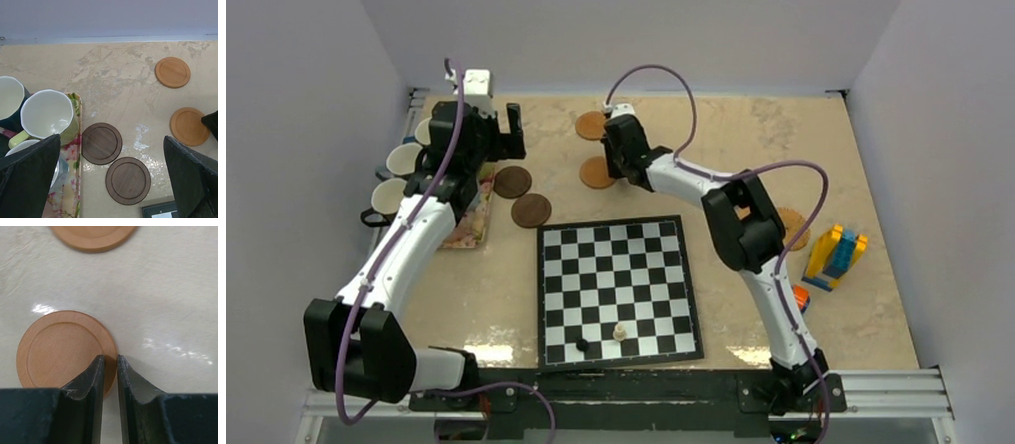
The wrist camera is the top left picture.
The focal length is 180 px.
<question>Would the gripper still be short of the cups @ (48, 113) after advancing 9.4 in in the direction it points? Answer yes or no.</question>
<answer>no</answer>
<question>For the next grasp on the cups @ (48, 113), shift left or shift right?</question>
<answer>left</answer>
